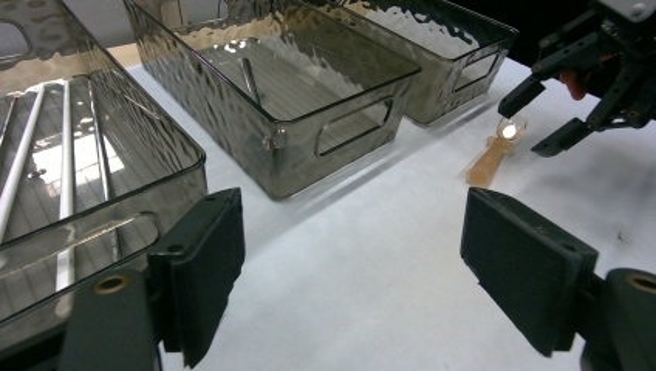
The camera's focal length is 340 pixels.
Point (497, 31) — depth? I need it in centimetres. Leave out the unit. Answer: 39.8
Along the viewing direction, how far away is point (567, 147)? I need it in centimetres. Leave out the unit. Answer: 27.8
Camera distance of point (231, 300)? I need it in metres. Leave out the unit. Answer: 0.204
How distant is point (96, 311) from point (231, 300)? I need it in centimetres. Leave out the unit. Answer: 15.7
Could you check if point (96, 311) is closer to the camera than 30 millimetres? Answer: no
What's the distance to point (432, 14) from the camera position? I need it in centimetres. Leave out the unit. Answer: 44.8
